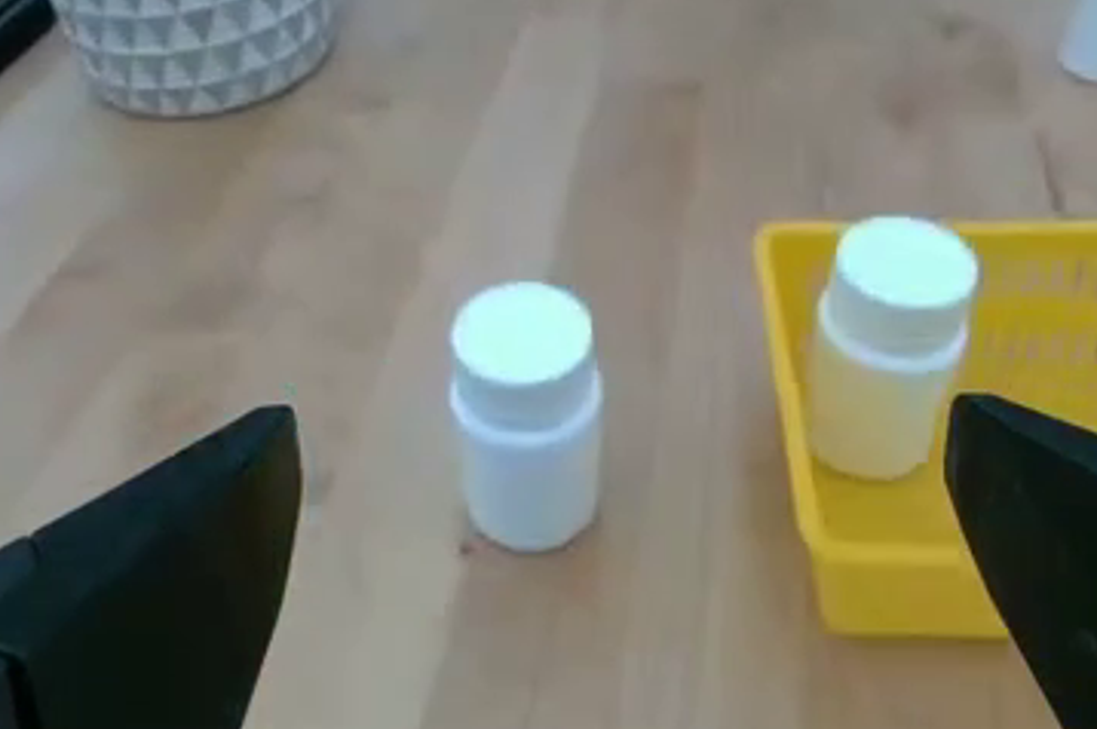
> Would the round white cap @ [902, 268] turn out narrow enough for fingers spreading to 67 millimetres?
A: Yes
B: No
A
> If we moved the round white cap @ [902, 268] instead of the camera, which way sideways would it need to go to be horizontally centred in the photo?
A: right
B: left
B
